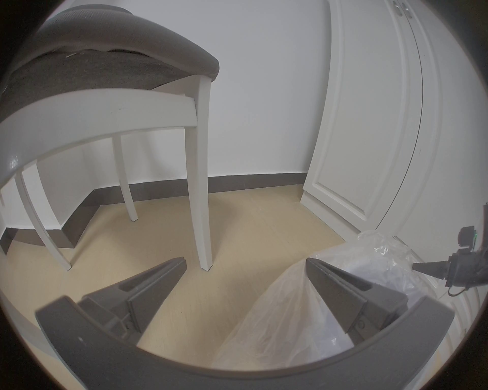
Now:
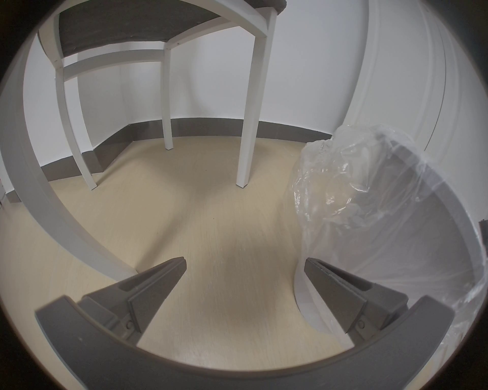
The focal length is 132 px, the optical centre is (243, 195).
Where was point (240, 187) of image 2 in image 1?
[205, 270]
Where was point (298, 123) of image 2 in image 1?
[264, 170]
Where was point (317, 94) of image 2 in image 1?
[281, 138]
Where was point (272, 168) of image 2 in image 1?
[238, 235]
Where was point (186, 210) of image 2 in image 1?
hidden
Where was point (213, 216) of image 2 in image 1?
[180, 310]
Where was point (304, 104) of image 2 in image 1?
[268, 150]
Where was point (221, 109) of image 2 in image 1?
[184, 169]
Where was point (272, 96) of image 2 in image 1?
[234, 149]
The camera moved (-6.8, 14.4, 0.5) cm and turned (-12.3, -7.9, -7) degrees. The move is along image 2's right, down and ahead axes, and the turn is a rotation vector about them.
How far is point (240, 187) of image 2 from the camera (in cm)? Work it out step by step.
Match in image 1: (205, 270)
Lens distortion: too large to triangulate
Depth by eye ~ 37.3 cm
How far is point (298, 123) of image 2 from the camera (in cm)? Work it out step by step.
Match in image 1: (264, 170)
Lens distortion: too large to triangulate
Depth by eye ~ 68.5 cm
